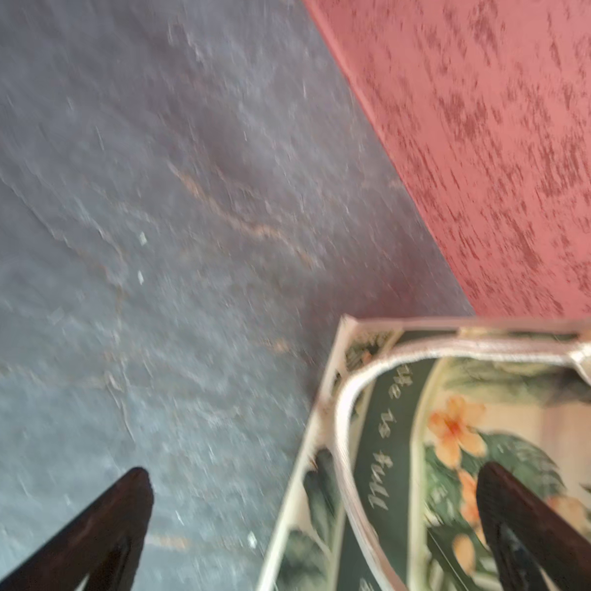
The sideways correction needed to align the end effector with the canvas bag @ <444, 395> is 0.092 m right.
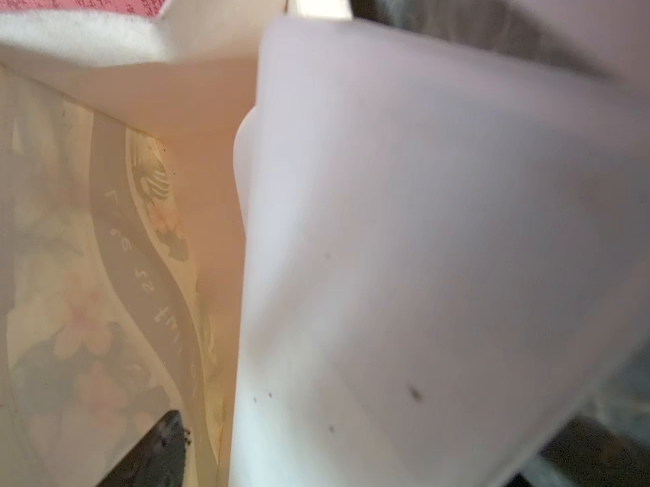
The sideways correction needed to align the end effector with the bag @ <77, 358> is 0.112 m left.
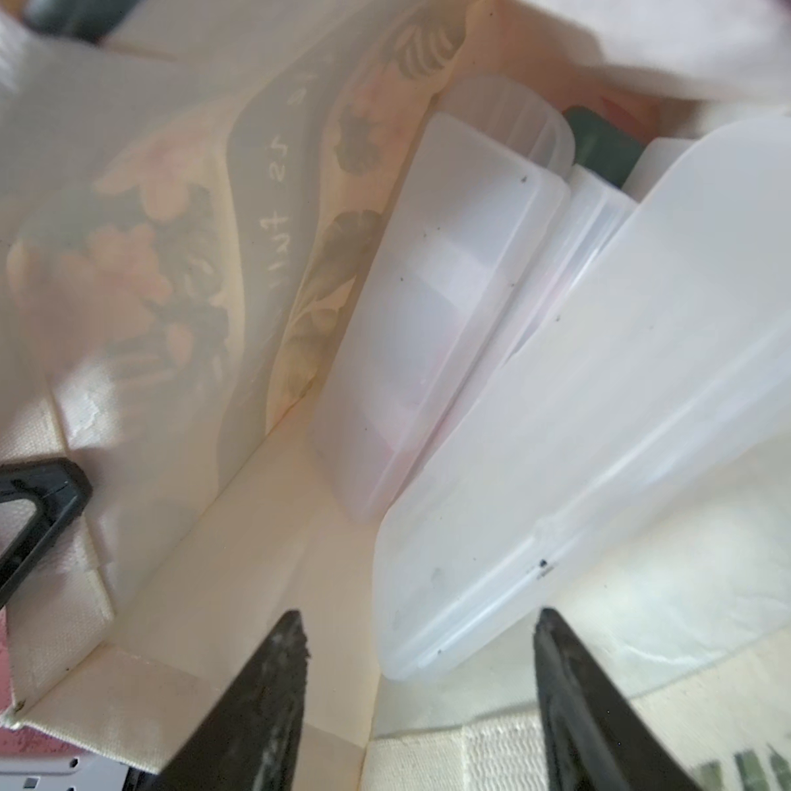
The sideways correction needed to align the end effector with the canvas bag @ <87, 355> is 0.112 m left.
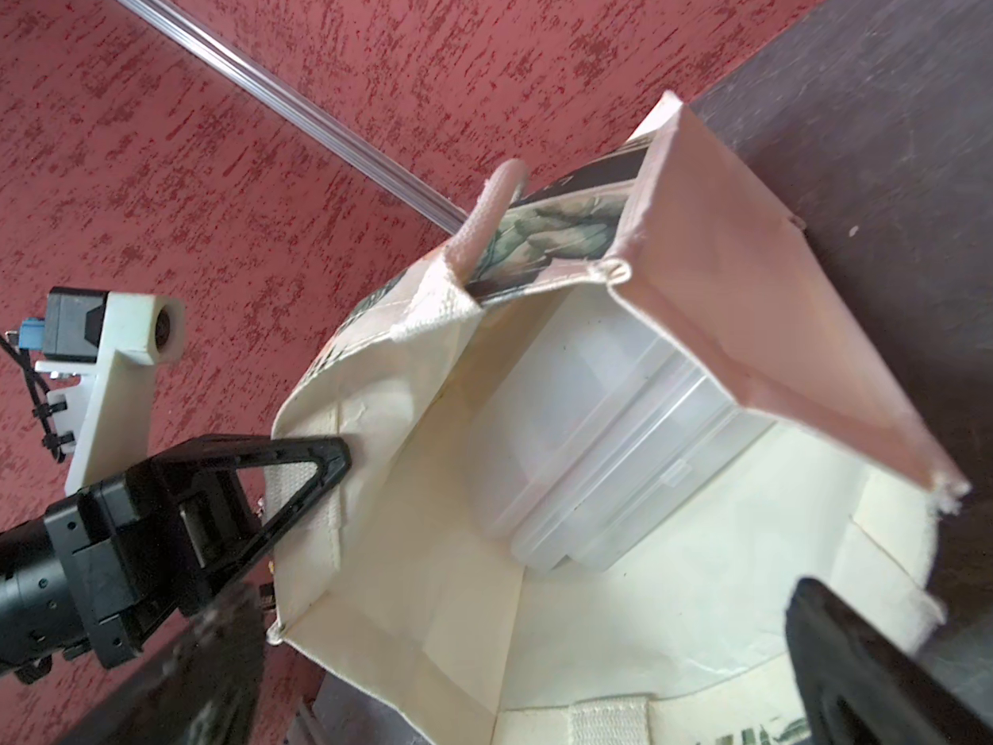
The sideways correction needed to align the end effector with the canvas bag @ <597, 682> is 0.041 m right.
